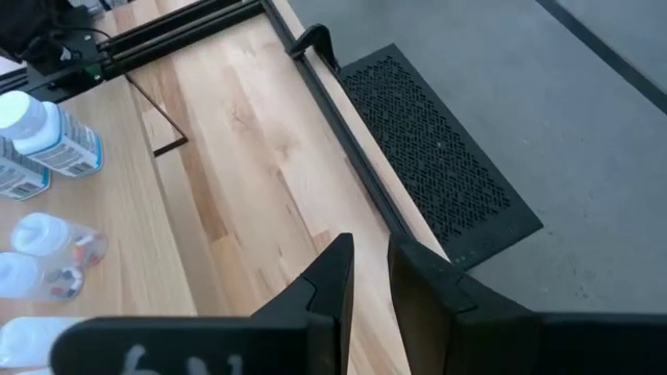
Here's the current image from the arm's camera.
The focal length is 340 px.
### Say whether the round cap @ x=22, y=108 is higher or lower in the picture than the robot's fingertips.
Higher.

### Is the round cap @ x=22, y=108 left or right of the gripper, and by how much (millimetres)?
Left by 273 millimetres.

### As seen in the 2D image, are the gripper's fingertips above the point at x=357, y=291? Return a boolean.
True.

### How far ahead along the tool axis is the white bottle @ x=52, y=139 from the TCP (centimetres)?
About 18.9 centimetres.

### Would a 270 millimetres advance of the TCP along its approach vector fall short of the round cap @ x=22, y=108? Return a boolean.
False

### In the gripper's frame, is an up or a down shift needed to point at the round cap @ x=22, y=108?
Up.

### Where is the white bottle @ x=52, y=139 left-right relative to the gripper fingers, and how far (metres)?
Left by 0.260 metres.

